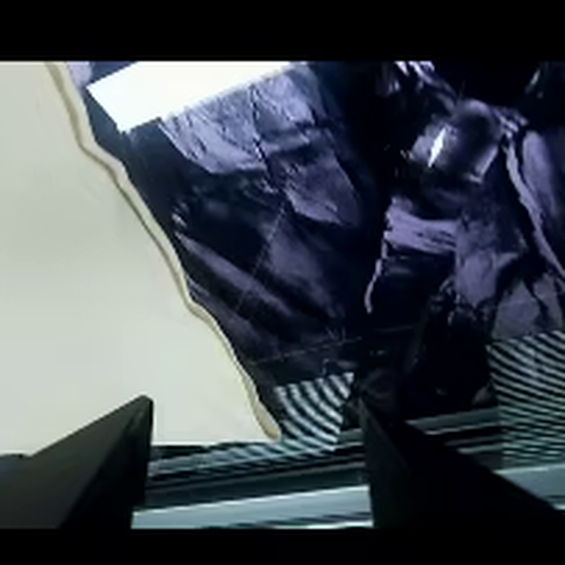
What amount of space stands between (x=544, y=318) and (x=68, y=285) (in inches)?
9.34

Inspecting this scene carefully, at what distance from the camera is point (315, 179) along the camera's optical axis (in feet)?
0.901

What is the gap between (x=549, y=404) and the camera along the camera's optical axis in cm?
31.9

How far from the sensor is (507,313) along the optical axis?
29.4 centimetres

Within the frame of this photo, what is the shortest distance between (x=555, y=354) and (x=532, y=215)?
0.075 m

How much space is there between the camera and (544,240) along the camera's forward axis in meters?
0.270

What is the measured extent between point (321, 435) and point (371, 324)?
91mm

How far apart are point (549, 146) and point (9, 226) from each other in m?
0.251

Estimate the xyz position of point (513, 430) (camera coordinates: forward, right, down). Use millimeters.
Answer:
(335, 119, 76)

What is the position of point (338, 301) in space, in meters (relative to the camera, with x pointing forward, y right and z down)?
(0.310, 0.027, 0.009)

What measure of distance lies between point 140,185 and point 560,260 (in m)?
0.184

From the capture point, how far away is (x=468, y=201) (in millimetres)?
267

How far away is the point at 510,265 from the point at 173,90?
0.159m

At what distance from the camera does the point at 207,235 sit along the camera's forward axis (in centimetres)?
30.4

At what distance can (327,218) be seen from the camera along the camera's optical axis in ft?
0.935

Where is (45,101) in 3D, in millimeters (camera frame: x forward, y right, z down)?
(279, -103, -79)

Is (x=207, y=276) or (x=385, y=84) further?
(x=207, y=276)

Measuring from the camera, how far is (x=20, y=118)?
0.286 m

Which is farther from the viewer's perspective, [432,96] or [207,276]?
[207,276]

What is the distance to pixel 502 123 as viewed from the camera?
24.7cm
